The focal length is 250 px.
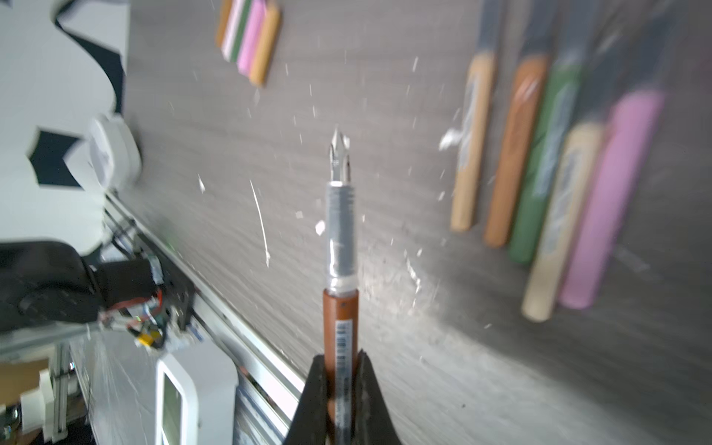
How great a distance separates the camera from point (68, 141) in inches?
18.43

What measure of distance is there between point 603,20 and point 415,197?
101mm

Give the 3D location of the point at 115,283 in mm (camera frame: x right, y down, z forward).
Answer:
(-276, 68, 304)

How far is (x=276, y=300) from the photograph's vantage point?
0.745 ft

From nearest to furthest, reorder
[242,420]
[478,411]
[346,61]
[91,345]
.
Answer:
[478,411]
[346,61]
[242,420]
[91,345]

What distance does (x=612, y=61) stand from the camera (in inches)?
3.92

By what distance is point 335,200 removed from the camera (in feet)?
0.240

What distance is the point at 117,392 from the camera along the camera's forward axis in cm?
49.6

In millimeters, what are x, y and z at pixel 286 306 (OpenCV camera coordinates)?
(-48, 68, 219)

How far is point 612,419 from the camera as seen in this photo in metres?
0.105

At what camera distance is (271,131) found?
22.6cm

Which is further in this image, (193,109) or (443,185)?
(193,109)

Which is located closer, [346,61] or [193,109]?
[346,61]

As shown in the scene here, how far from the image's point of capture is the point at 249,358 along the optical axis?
0.250m

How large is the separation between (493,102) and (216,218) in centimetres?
27.4

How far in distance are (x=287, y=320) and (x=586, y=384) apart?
19.0 centimetres

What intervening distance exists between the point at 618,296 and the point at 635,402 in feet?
0.131

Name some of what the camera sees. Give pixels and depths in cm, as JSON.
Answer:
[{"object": "brown pen", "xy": [341, 308], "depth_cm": 7.6}]
